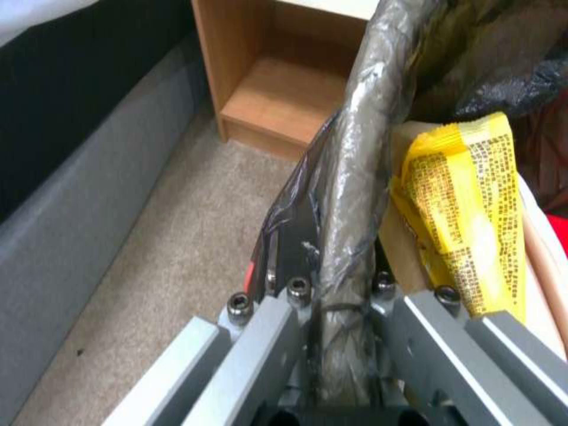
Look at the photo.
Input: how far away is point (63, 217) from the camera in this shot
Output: approximately 42.9 cm
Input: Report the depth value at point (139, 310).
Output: approximately 51.8 cm
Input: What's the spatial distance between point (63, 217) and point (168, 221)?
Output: approximately 19.7 cm
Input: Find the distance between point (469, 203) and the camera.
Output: approximately 15.2 cm
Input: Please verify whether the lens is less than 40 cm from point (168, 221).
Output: nope
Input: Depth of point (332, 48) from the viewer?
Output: approximately 74.1 cm
